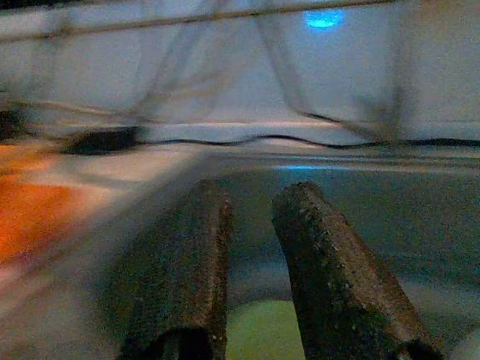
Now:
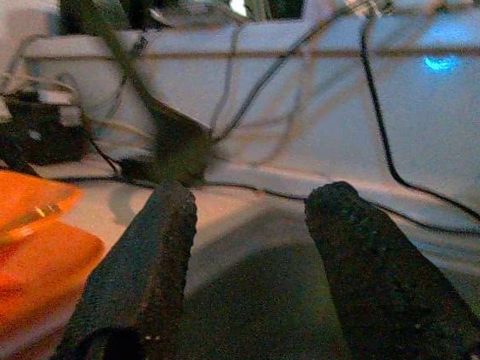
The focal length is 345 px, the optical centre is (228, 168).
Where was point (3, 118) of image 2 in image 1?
out of view
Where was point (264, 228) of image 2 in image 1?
[207, 170]
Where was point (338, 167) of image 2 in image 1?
[259, 112]
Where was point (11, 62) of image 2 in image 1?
out of view
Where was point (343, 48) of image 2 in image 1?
[248, 9]
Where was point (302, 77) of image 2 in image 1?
[218, 38]
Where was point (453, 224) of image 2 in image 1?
[353, 140]
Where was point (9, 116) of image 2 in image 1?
out of view
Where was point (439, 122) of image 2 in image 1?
[331, 64]
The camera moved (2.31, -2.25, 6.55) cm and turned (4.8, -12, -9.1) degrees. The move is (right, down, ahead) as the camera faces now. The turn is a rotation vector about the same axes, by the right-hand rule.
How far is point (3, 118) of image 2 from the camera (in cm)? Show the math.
In image 1: out of view, so can't triangulate
Estimated depth ≈ 59.7 cm
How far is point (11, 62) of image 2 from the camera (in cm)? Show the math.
In image 1: out of view, so can't triangulate
Estimated depth ≈ 74.3 cm
